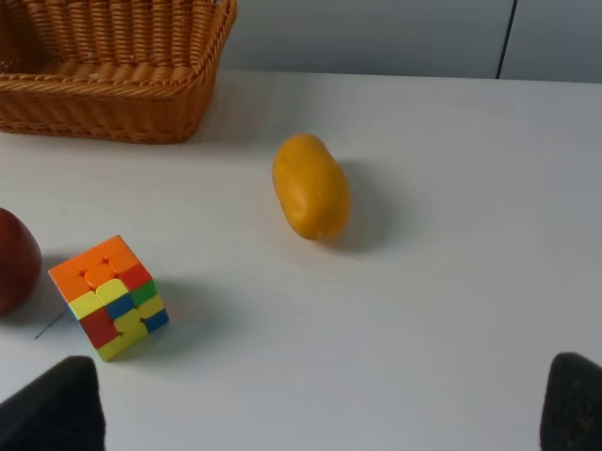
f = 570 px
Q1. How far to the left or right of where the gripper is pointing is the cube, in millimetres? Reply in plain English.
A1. Probably 126 mm left.

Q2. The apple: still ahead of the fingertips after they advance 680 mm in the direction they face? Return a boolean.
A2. False

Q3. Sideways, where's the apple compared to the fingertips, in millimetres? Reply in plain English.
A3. Close to 201 mm left.

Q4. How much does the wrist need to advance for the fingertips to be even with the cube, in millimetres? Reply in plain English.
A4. Roughly 244 mm ahead of the tips.

